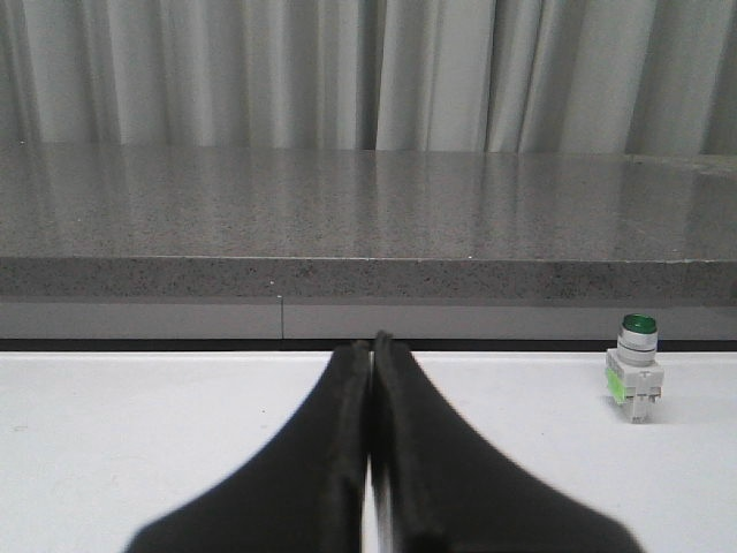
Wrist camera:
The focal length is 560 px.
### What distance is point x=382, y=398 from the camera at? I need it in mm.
I'd say 102 mm.

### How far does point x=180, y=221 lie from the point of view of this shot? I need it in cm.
About 61.9 cm.

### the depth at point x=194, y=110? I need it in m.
Somewhere near 1.094 m.

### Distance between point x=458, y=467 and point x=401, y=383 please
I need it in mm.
Looks like 29 mm.

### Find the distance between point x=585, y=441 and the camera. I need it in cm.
Point x=585, y=441 sits about 42.4 cm away.

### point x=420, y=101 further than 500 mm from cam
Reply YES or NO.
YES

